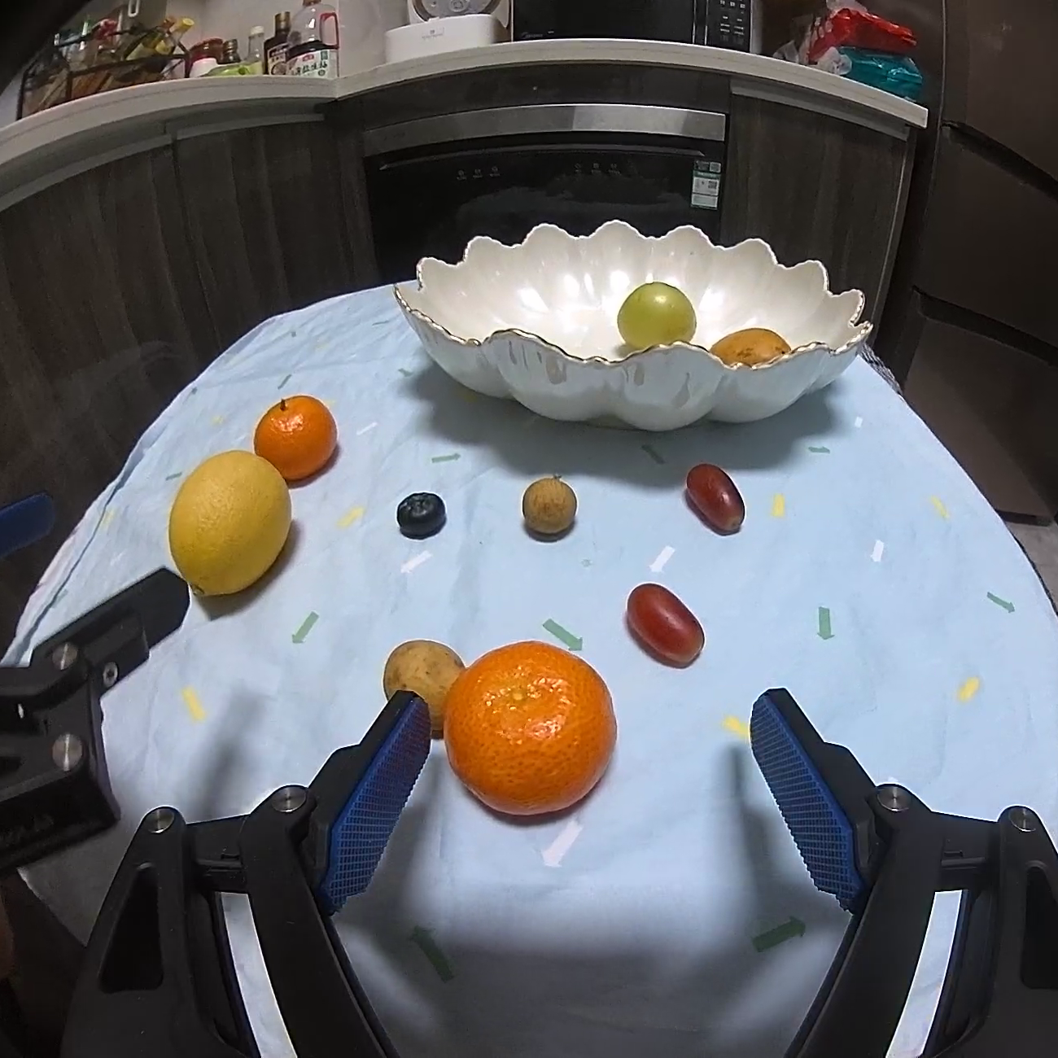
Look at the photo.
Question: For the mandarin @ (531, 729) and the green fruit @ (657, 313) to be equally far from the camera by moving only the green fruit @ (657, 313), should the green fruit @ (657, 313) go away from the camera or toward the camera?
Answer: toward the camera

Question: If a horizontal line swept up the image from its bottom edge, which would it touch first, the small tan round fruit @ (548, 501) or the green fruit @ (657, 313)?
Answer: the small tan round fruit

